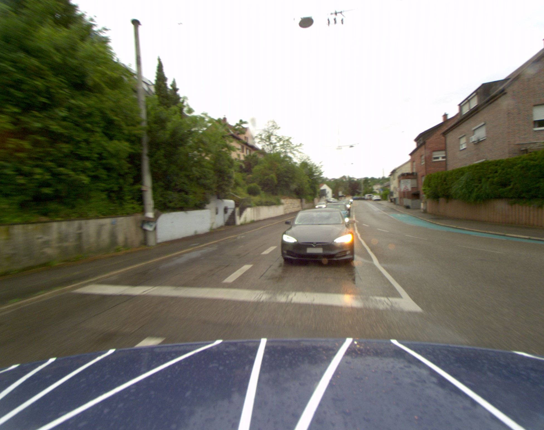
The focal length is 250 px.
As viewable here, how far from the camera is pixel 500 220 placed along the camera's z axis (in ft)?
53.3

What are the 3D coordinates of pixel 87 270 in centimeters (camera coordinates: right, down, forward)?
(-538, 160, 719)

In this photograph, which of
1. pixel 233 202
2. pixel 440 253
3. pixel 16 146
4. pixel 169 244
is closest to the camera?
pixel 16 146

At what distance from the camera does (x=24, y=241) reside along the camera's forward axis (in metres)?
6.43

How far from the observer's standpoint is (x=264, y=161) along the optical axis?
120 ft

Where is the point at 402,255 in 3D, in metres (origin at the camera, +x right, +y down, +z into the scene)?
(4.31, 1.32, 8.54)

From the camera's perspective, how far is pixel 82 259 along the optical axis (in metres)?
7.99

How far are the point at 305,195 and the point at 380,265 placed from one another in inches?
1647

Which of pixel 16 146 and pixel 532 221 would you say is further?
pixel 532 221

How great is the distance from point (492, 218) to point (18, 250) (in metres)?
23.2

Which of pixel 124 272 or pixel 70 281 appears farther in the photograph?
pixel 124 272

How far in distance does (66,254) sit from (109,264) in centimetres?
119

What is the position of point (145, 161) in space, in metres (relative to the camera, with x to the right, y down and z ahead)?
(-5.34, -2.25, 10.41)

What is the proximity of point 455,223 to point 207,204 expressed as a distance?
57.4 feet

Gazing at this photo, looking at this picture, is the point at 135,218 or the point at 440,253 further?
the point at 135,218

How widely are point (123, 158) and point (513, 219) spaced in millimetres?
20952

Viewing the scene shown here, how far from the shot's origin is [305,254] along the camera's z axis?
6.66 meters

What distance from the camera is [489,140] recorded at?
19679 millimetres

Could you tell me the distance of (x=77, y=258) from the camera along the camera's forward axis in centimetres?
784

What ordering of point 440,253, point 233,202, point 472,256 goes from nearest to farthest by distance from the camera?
point 472,256, point 440,253, point 233,202

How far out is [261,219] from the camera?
2551cm

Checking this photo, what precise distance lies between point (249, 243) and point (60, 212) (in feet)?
23.7

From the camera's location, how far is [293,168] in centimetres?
4083
